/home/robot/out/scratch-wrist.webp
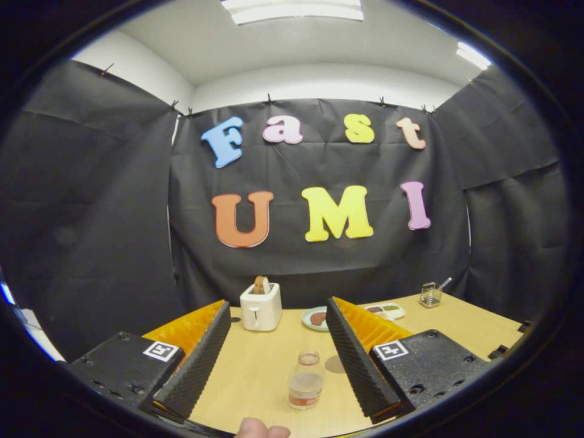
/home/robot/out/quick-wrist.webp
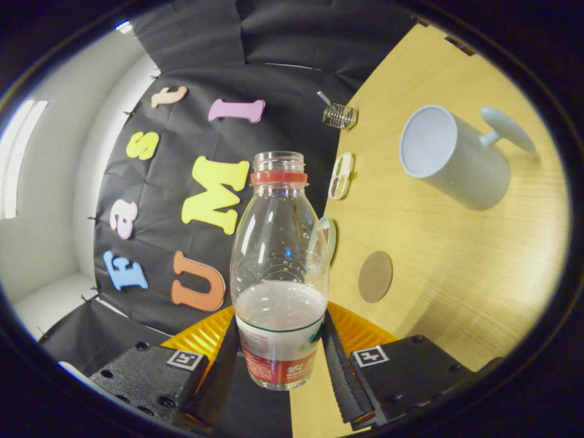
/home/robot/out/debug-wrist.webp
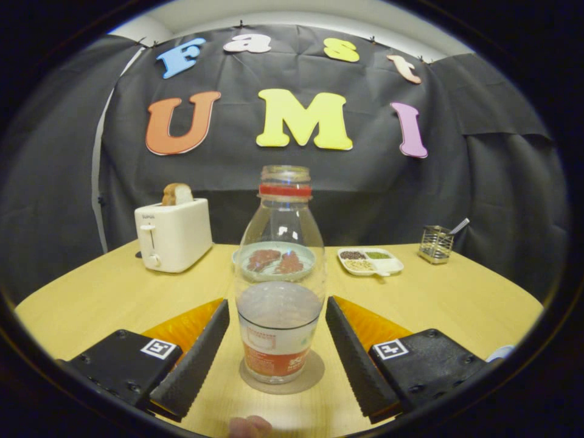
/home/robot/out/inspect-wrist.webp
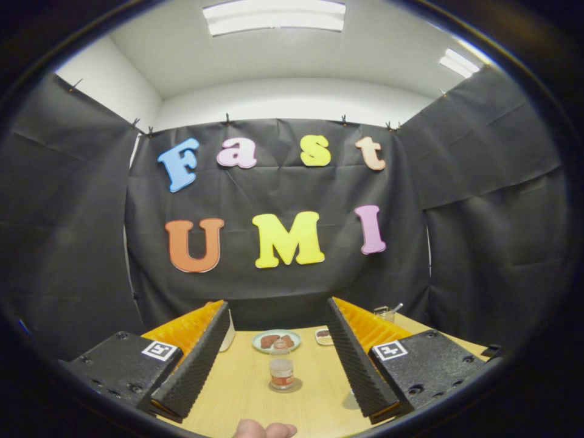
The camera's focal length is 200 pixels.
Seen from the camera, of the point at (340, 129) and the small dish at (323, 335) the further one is the point at (340, 129).
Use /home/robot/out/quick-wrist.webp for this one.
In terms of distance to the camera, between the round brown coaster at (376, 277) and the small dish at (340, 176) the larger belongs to the small dish.
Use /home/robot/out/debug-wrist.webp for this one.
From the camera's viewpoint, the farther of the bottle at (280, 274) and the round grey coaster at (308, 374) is the round grey coaster.
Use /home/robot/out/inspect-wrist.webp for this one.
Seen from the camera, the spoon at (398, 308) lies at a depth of 0.629 m.
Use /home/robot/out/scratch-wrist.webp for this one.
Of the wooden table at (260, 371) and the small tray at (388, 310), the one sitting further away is the small tray.
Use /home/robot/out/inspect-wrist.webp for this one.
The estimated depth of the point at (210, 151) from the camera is 1.088 m.
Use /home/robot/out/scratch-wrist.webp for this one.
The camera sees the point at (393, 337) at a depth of 0.079 m.
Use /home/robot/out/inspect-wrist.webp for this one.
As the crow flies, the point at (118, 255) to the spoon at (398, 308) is 1.337 m.
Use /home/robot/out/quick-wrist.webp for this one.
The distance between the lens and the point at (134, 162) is 0.863 m.
